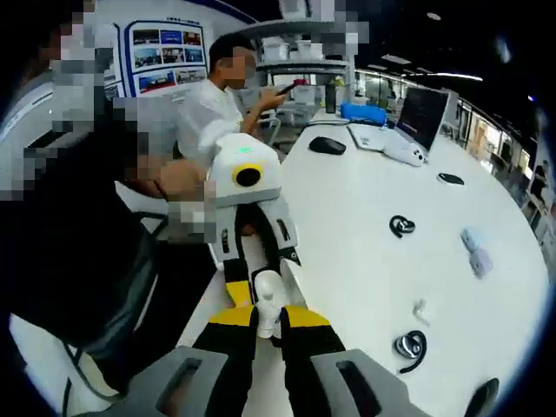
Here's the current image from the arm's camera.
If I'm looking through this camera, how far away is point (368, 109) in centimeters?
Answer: 79.1 centimeters
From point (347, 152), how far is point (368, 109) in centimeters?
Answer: 64.9 centimeters
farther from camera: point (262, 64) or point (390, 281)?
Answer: Point (262, 64)
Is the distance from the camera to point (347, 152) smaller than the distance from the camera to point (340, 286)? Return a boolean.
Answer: False
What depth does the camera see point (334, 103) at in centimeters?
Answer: 97.3 centimeters
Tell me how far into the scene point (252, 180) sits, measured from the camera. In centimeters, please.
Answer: 16.8 centimeters
